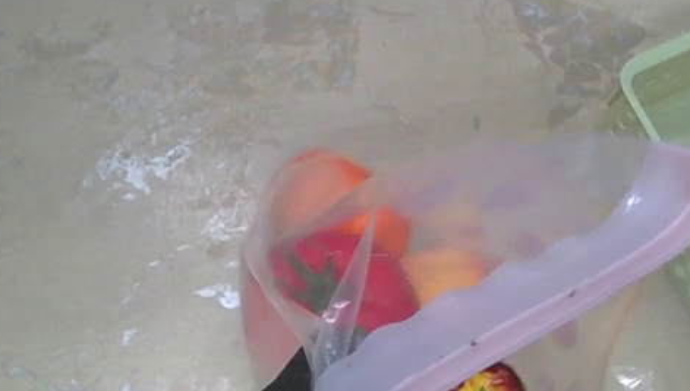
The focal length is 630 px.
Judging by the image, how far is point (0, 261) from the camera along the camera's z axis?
0.443 m

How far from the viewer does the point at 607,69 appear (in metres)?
0.479

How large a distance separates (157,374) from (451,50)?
12.47 inches

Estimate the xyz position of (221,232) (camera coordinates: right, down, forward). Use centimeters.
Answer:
(-8.6, 2.6, 44.7)

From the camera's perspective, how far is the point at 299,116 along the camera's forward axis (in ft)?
1.545

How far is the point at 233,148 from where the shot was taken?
0.464m

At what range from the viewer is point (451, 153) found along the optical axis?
0.460 meters

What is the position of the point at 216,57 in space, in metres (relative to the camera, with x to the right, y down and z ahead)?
(-0.096, -0.103, 0.486)

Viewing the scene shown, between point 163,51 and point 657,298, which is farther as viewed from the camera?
point 163,51

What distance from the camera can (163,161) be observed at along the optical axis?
1.516 ft

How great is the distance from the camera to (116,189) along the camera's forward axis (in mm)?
456

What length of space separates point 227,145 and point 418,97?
14.5 cm

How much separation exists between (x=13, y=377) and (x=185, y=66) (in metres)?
0.248

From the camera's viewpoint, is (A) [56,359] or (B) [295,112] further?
(B) [295,112]

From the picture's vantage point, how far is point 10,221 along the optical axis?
45.0 centimetres

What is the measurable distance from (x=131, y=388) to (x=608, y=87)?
0.407 m

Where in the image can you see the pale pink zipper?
(535, 293)
